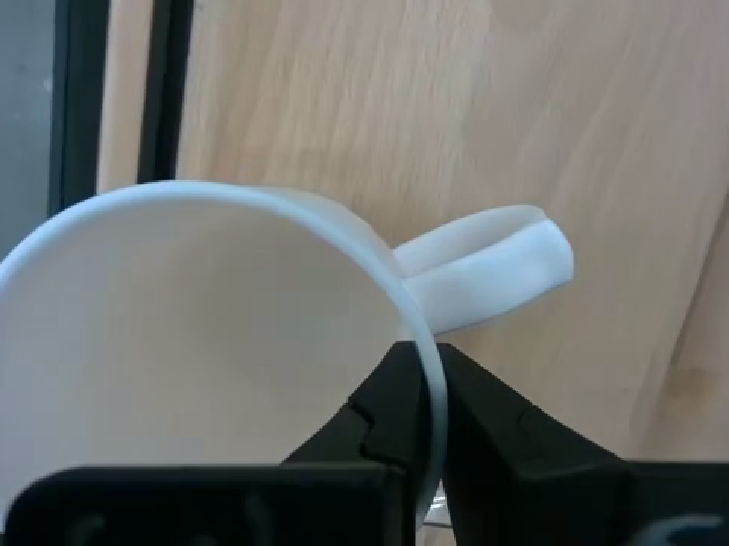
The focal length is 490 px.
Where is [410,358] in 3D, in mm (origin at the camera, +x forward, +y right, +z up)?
(93, 9, -16)

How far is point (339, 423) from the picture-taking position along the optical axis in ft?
0.225

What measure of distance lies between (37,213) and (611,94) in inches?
45.49

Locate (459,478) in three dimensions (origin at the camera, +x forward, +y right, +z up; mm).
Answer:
(78, 15, -33)

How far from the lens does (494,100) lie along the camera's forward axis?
0.167m

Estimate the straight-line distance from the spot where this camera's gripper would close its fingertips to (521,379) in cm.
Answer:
9.7

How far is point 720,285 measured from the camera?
0.764 ft

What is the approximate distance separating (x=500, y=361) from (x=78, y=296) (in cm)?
14.3

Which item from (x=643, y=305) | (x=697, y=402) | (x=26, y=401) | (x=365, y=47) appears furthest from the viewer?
(x=697, y=402)

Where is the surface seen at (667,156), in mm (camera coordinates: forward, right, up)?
(173, 109, 42)

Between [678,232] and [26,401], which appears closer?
[26,401]

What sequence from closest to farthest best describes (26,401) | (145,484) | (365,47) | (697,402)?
1. (145,484)
2. (26,401)
3. (365,47)
4. (697,402)

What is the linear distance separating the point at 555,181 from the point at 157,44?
0.151 metres

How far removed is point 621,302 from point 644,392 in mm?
40

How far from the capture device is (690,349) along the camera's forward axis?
0.240 metres

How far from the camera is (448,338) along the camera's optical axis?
185 mm

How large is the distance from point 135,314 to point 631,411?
18.6cm

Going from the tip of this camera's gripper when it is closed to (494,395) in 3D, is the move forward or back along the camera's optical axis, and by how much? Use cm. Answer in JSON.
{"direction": "back", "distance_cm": 3.1}

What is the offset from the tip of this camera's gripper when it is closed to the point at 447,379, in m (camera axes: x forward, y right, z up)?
(-0.023, 0.002, 0.001)

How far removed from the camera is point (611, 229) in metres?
0.178

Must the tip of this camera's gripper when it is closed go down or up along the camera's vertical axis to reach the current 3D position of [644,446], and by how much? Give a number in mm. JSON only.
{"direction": "down", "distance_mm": 71}

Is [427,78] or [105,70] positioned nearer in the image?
[427,78]

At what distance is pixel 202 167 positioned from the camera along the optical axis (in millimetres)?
168

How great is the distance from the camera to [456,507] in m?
0.080

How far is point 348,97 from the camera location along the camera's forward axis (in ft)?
0.540

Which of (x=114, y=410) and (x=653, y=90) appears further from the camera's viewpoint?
(x=653, y=90)

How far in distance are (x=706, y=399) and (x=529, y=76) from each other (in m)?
0.197
